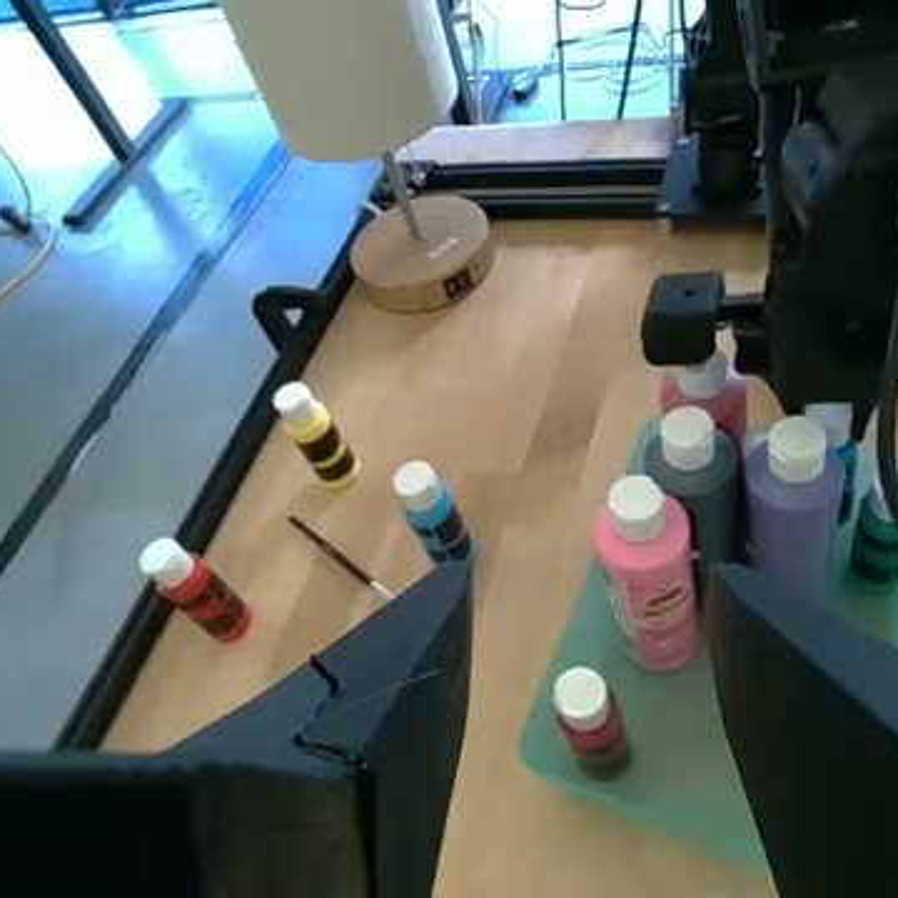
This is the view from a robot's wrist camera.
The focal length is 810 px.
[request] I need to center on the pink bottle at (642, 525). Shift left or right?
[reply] right
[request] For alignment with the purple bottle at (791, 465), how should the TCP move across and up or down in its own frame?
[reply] 125 millimetres right and 83 millimetres down
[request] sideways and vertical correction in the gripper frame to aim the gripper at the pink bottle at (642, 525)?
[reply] 52 millimetres right and 110 millimetres down
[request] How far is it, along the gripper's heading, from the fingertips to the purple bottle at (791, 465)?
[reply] about 273 millimetres
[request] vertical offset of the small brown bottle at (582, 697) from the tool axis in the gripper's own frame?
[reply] 198 millimetres down
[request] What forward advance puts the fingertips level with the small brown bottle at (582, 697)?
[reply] about 246 millimetres
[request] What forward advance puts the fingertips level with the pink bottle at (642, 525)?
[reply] about 264 millimetres
